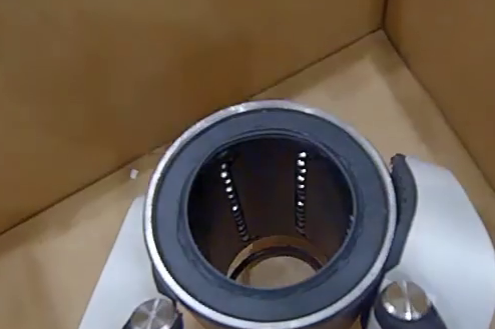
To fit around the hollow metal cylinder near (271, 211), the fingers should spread five centimetres.
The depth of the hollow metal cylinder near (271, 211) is twelve centimetres.
